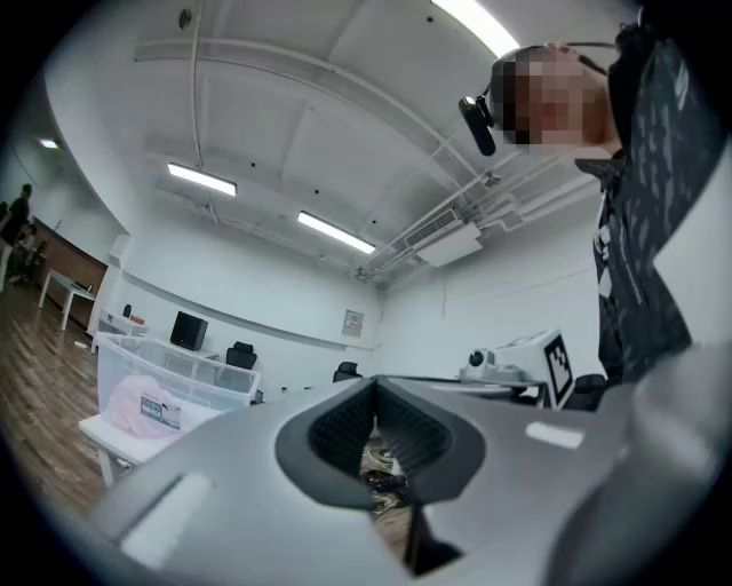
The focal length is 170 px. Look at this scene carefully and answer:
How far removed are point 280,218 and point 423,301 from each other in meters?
3.070

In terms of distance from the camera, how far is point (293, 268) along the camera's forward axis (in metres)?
3.311

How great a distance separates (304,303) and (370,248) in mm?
1721

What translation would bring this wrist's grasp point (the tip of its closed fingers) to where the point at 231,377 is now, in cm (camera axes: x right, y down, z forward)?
(-70.6, 37.1, 55.7)

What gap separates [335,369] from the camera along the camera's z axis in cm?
334.9

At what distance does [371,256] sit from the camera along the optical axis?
3149 mm

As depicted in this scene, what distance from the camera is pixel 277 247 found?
3218 millimetres

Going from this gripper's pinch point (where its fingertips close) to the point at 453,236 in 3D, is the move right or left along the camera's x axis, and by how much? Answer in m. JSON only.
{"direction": "right", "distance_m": 1.078}

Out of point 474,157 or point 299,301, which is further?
point 299,301

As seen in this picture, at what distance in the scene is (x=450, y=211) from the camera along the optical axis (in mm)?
1891

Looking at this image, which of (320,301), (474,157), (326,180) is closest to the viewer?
(474,157)

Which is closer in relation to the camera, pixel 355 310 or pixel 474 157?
pixel 474 157

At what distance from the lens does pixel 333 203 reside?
2.564 metres

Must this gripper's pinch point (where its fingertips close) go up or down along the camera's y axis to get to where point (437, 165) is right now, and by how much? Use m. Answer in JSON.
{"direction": "up", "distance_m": 1.533}

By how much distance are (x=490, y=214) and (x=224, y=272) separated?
13.989 feet

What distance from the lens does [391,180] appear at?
2.104 m

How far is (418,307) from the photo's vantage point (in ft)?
10.492

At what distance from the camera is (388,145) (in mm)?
1671

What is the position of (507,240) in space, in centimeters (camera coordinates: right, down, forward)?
(198.3, -75.2, 208.7)

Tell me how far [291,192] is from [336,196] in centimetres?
70.0

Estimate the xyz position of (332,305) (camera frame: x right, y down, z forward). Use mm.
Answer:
(-834, 272, 3581)

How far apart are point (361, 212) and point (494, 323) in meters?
2.586

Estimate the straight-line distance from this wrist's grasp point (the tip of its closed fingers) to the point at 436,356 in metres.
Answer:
2.752

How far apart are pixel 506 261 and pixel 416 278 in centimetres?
173.1

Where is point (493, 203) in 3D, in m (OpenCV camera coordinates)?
(1.489, -1.091, 1.710)

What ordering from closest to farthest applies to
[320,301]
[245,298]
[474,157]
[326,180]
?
[474,157] < [326,180] < [245,298] < [320,301]

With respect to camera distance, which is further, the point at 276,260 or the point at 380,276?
the point at 380,276
